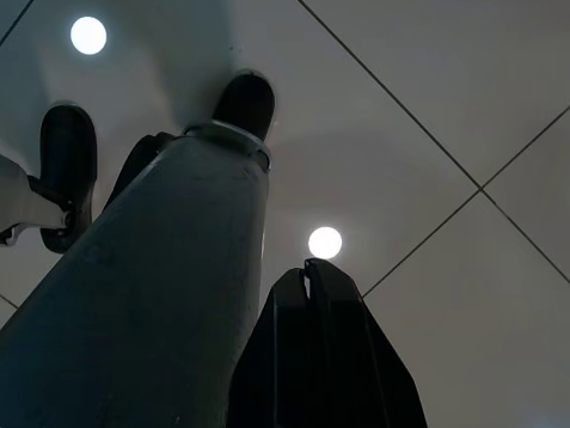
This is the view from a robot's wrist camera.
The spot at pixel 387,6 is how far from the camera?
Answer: about 0.555 m
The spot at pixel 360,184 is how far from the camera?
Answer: about 0.620 m
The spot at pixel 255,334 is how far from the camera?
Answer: about 0.084 m
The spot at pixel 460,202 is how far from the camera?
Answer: about 0.636 m
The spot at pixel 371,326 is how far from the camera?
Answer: about 0.083 m
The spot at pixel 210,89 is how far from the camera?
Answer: about 0.576 m
